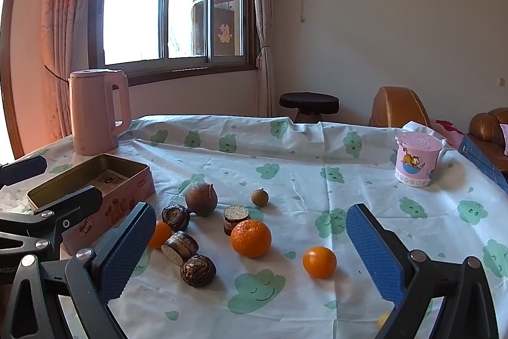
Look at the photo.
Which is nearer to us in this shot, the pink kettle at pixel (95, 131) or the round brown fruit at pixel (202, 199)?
The round brown fruit, it seems.
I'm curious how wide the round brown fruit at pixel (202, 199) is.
Best guess: 4.4 centimetres.
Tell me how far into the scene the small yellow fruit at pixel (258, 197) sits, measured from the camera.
I'd say 33.6 centimetres.
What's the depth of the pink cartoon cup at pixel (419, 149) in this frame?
Somewhere near 33.5 centimetres.
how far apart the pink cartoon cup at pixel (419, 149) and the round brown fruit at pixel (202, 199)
Approximately 37.7 centimetres.
